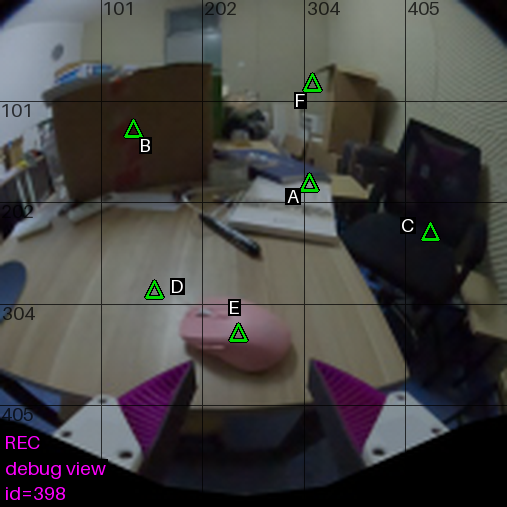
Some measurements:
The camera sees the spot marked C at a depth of 98.4cm.
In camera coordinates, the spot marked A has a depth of 57.5cm.
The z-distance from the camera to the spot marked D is 30.0cm.
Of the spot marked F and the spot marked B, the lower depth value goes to the spot marked B.
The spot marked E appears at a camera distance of 21.2cm.
